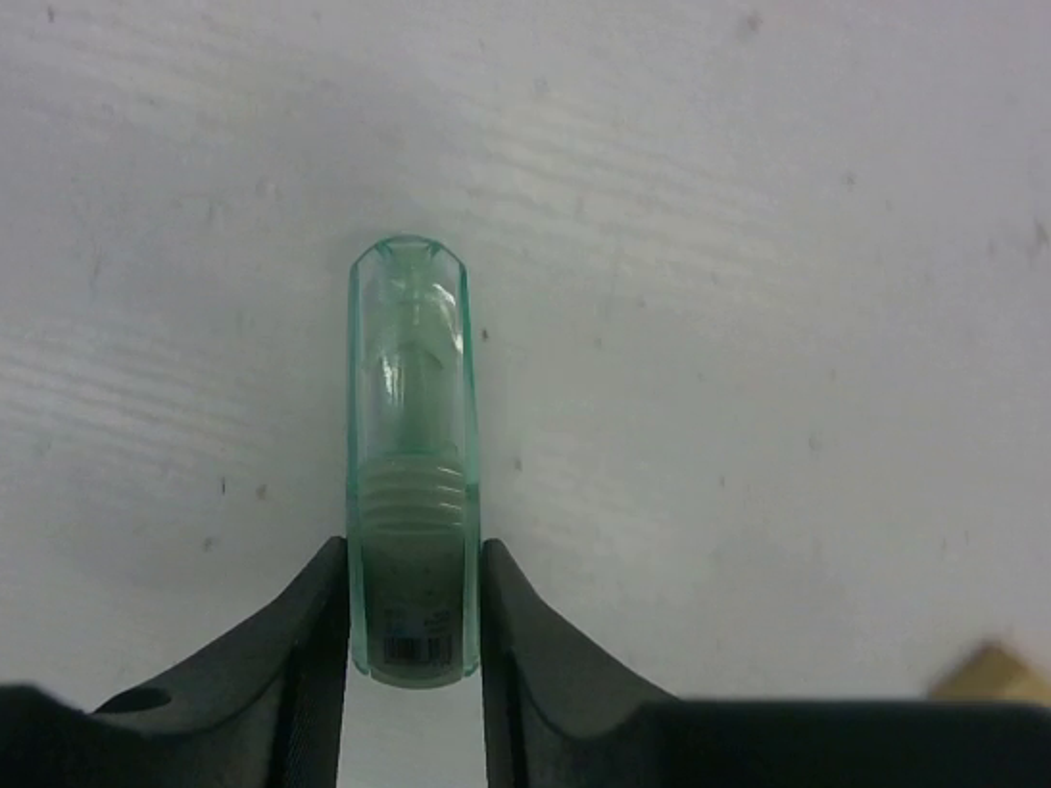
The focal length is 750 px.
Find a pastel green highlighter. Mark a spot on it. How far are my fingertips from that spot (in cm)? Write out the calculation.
Where the fingertips would meet: at (410, 591), depth ~ 14.8 cm
Pastel green highlighter: at (412, 475), depth ~ 12.7 cm
Ahead = object depth - fingertip depth = 12.7 - 14.8 = -2.1 cm
Right of the fingertips ~ 0.1 cm
Down from the fingertips ~ -2.3 cm
Total distance = sqrt(ahead**2 + right**2 + down**2) = sqrt((-2.1)**2 + 0.1**2 + (-2.3)**2) = 3.1 cm
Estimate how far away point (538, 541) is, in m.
0.162
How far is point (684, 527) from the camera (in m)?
0.163
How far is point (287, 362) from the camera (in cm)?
14.5
